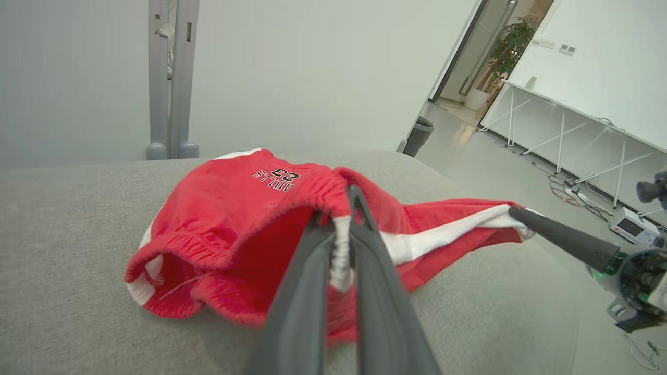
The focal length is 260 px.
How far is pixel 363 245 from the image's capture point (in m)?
0.07

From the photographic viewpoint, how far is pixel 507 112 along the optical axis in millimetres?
3311

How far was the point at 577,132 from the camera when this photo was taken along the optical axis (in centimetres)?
283.0

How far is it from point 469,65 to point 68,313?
4.82m

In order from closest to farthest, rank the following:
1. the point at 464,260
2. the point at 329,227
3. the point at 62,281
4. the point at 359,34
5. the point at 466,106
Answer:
1. the point at 329,227
2. the point at 62,281
3. the point at 464,260
4. the point at 359,34
5. the point at 466,106

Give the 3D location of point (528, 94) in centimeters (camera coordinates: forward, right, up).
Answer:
(311.4, 243.3, 105.4)

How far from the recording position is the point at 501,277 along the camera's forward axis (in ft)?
1.18

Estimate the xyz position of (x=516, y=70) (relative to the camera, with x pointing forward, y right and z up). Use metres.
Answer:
(3.158, 2.308, 1.374)

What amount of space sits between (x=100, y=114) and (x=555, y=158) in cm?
404.3

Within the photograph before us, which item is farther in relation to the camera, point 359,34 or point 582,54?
point 582,54

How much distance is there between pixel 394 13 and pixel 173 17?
0.60 metres

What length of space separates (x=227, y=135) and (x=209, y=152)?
6.6cm

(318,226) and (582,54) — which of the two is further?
(582,54)

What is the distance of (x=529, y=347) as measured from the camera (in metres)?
0.28

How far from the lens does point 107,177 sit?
0.27m

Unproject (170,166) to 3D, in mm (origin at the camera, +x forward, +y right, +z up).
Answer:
(326, -213, 16)

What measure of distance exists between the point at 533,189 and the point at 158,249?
284.1 cm

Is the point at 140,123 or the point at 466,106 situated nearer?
the point at 140,123

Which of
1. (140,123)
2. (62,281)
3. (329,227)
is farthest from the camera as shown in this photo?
(140,123)

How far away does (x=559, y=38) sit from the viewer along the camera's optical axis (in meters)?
2.82

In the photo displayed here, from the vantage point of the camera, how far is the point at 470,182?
6.299 feet

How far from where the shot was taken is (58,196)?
231 mm

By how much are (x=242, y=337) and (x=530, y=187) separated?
2.79 m
